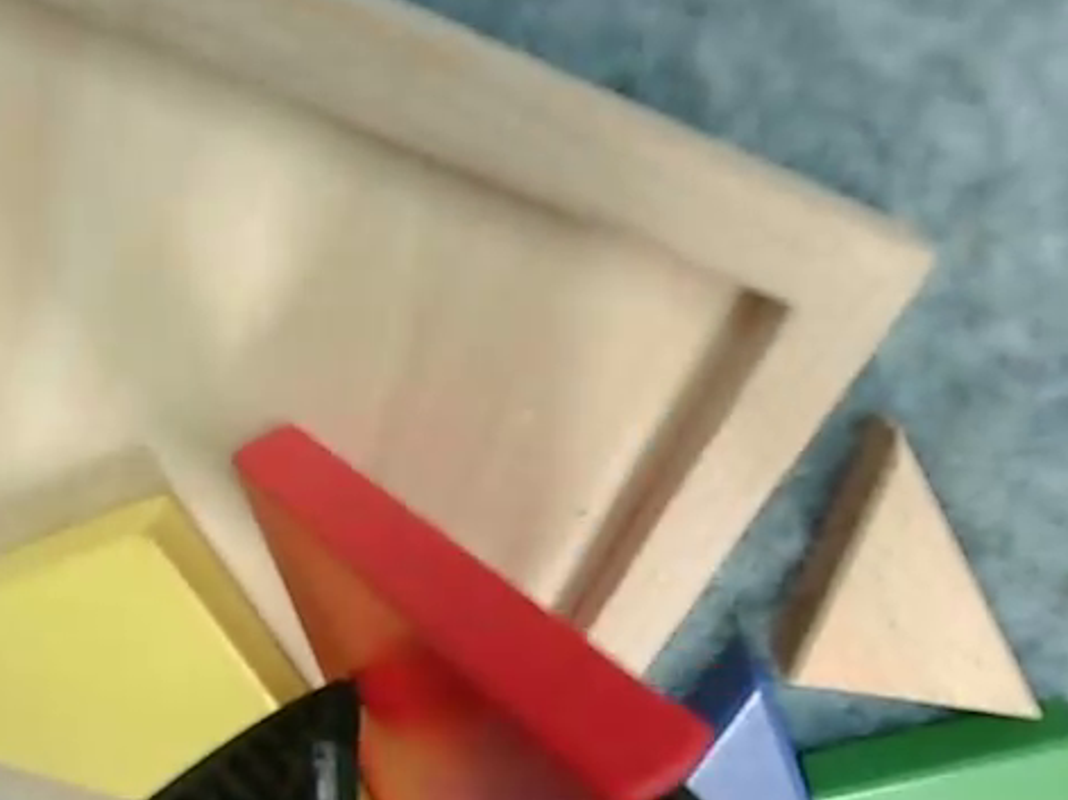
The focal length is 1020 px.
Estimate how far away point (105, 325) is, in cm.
11.3
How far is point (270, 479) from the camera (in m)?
0.111
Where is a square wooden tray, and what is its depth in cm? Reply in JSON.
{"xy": [815, 252], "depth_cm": 9.7}
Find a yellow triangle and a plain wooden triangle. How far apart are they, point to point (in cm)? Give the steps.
Yellow triangle: at (23, 651), depth ≈ 13.1 cm
Plain wooden triangle: at (905, 603), depth ≈ 11.9 cm
Gap across the image ≈ 10.8 cm
Depth gap = 13.1 − 11.9 = 1.2 cm
Straight-line distance = √(gap across the image² + depth gap²) = √(10.8² + 1.2²) = 10.9 cm
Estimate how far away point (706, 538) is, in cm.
11.6
